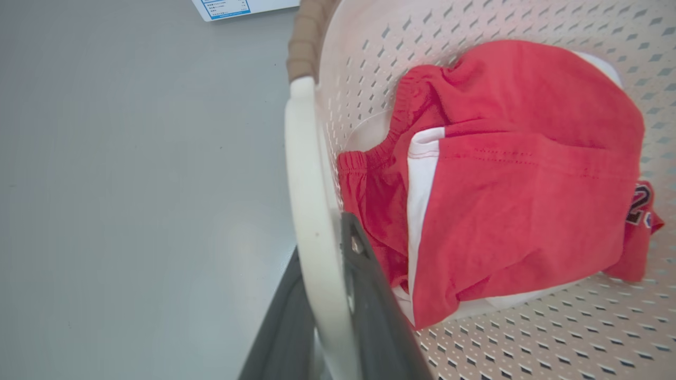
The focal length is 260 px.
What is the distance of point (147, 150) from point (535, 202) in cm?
29.5

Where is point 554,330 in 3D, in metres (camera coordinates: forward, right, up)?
(0.175, 0.155, -0.105)

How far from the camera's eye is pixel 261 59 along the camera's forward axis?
22.9 centimetres

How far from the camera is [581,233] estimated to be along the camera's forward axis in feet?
0.495

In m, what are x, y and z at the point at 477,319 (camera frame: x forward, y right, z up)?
(0.191, 0.106, -0.103)

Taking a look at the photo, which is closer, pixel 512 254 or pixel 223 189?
pixel 512 254

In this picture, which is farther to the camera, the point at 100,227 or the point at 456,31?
the point at 100,227

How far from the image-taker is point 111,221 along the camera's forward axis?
22.3 centimetres

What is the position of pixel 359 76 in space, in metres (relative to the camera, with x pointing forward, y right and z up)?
(0.145, 0.013, 0.060)

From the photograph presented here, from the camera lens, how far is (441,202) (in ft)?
0.529

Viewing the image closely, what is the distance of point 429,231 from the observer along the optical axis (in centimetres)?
16.5

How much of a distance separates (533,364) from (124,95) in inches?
14.92

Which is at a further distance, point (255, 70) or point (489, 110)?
point (255, 70)

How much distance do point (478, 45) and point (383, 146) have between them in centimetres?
8.7

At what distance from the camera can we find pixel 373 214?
18.6 cm

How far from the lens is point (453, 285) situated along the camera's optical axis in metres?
0.161

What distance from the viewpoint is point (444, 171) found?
0.158 meters

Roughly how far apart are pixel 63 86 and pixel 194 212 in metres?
0.174

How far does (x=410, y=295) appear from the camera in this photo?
0.570 feet

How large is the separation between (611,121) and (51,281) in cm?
45.6

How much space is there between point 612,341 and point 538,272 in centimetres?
7.6
